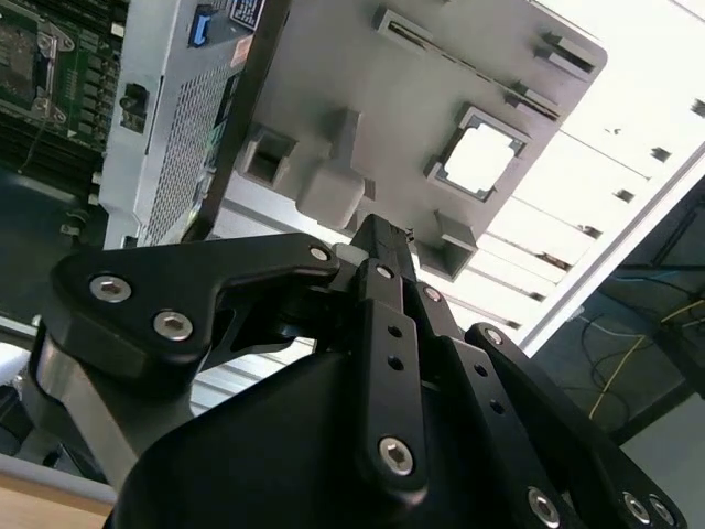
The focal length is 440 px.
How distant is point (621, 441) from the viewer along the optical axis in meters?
1.80

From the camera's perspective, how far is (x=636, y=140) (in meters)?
0.34

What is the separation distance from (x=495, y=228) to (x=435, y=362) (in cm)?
31.2

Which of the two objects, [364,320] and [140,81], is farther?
[140,81]

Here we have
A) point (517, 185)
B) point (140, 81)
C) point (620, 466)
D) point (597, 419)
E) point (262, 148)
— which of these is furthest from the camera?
point (597, 419)

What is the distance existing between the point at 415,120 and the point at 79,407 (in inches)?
12.26

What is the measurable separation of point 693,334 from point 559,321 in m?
1.42

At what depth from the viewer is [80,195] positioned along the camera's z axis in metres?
0.36

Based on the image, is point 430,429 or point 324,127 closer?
point 430,429

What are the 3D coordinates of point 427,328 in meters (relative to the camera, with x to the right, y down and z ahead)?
(0.019, 0.017, 0.110)

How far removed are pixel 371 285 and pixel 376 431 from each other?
5.0cm

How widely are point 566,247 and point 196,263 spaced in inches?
15.12

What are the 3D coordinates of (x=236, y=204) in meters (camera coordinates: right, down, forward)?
(-0.101, -0.051, 0.386)

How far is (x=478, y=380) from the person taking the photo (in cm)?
8.9

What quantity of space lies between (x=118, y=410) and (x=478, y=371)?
0.07 m

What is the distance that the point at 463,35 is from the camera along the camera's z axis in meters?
0.30

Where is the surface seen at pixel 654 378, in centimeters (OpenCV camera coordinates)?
(114.0, 43.6, 161.6)

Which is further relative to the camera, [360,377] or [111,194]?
[111,194]

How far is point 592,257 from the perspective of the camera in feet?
1.31

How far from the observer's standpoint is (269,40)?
301 mm

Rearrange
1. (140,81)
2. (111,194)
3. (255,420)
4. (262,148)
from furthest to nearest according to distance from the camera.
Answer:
(262,148), (111,194), (140,81), (255,420)

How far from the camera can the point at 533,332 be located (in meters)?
0.45

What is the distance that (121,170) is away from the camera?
19.2 cm
